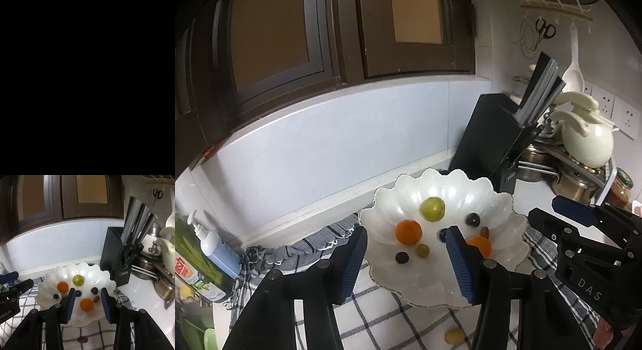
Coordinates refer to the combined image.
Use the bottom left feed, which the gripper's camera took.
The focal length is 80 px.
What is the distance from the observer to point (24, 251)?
0.331m

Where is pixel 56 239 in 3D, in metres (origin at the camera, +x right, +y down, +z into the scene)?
(-0.141, -0.106, 0.357)

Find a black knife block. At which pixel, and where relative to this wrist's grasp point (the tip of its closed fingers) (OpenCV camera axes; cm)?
[113, 258], offset (8.9, -5.8, 15.1)

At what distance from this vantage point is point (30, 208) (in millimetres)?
343

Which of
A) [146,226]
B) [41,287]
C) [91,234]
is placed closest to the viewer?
[146,226]

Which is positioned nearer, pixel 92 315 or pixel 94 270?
pixel 92 315

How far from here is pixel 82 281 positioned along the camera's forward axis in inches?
13.07

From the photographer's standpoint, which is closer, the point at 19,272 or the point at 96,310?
the point at 96,310

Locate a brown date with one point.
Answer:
(96,298)

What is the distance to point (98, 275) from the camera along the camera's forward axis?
34.2cm

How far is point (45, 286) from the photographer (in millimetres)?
298

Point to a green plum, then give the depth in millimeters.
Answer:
[78, 280], 323 millimeters

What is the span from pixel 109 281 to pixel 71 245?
9.41 inches

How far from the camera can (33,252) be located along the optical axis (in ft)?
1.150

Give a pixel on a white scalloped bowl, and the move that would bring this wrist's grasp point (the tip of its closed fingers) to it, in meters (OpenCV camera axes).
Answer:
(87, 267), offset (-0.004, -0.021, 0.247)

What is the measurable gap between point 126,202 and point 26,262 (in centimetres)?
66.8

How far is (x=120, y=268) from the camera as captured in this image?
293 millimetres

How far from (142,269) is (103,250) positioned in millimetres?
199

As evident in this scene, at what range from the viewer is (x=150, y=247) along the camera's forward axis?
0.915 ft

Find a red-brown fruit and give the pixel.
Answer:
(82, 339)

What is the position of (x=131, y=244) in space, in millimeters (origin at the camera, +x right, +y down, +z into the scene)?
(129, -55, 216)

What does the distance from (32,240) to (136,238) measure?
16.57 inches
